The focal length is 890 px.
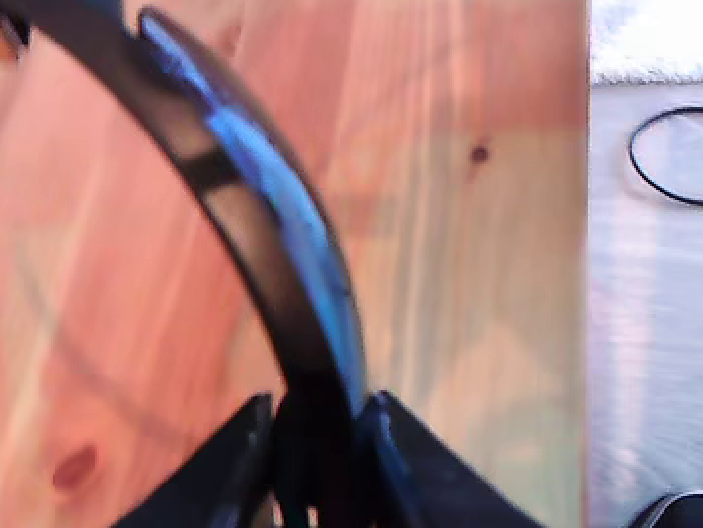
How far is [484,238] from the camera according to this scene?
0.288 metres

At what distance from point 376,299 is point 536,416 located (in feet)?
0.199

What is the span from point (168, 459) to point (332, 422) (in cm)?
18.6

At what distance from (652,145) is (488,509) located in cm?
135.7

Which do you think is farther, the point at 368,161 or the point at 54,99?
the point at 54,99

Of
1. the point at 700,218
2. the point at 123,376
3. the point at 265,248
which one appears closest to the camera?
the point at 265,248

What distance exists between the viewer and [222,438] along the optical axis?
11.6cm

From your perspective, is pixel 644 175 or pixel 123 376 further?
pixel 644 175

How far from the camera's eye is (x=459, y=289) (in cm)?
28.2

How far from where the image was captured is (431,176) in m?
0.303

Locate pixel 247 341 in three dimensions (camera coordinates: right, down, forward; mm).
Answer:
(-33, 25, 287)

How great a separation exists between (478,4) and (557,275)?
0.385 ft

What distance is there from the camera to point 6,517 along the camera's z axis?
27.5 cm

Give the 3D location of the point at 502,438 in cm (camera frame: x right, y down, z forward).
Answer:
(4.2, 4.9, 25.7)

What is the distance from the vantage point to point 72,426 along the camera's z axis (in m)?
0.285

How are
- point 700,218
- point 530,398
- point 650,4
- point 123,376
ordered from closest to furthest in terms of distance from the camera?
point 530,398, point 123,376, point 700,218, point 650,4

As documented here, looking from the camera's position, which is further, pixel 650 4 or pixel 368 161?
pixel 650 4

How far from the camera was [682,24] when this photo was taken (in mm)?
1454

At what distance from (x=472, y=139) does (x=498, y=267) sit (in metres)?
0.051

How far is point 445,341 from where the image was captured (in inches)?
10.80

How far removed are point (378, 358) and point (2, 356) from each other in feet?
0.430

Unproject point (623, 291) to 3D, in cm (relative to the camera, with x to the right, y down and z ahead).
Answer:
(37.1, 3.7, 126.1)

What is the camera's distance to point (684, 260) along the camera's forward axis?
126.6 cm
